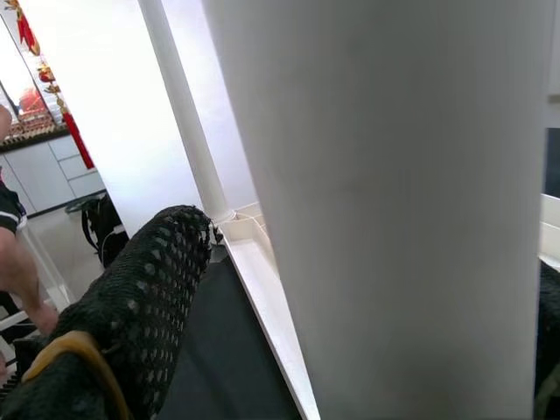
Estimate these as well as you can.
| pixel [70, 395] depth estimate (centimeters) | 5.7 |
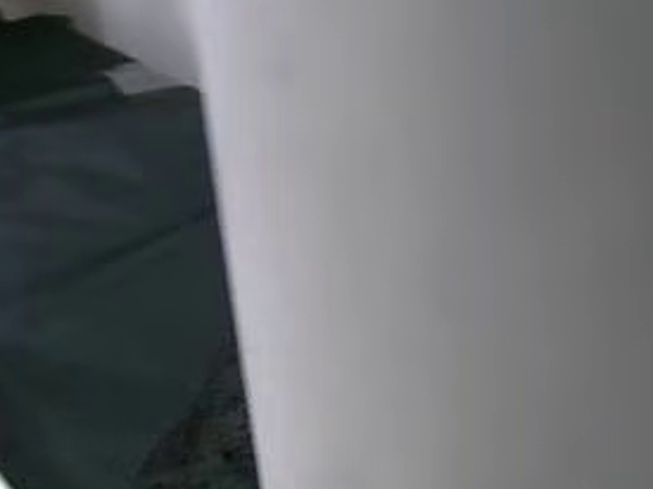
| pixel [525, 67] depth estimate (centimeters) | 4.2 |
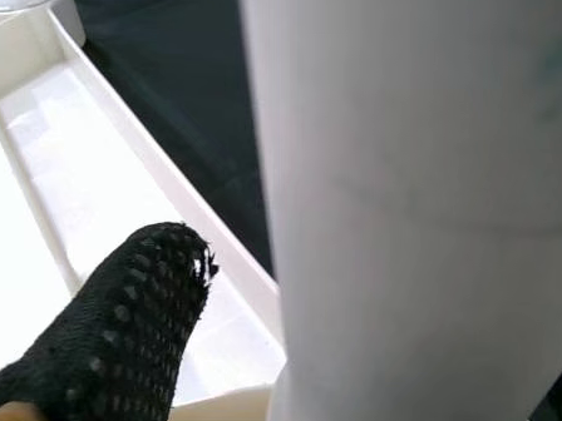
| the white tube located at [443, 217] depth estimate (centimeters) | 5.1 |
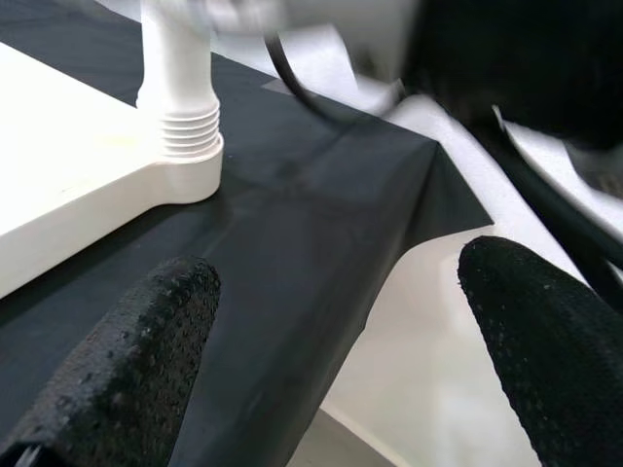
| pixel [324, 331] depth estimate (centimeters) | 22.4 |
